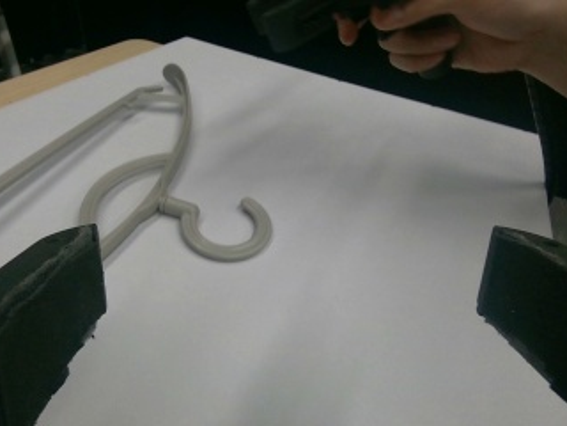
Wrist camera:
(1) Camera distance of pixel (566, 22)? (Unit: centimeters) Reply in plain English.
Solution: Looking through the camera, pixel (566, 22) is about 27.6 centimeters away.
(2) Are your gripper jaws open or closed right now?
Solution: My gripper jaws are open, with a wide gap between them.
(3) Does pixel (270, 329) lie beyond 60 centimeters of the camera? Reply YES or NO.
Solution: NO
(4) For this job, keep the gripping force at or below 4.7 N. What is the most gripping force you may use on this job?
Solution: 4.7 N.
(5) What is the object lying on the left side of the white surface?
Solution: It is a light grey plastic clothes hanger.
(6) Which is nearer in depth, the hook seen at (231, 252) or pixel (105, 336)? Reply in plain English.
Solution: In the comparison between the hook seen at (231, 252) and pixel (105, 336), the closer to the camera is pixel (105, 336).
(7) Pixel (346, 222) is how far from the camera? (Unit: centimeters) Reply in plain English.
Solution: Relative to the camera, pixel (346, 222) sits at a depth of 30.8 centimeters.
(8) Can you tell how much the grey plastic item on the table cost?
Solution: No, I can't tell its price from the photo.
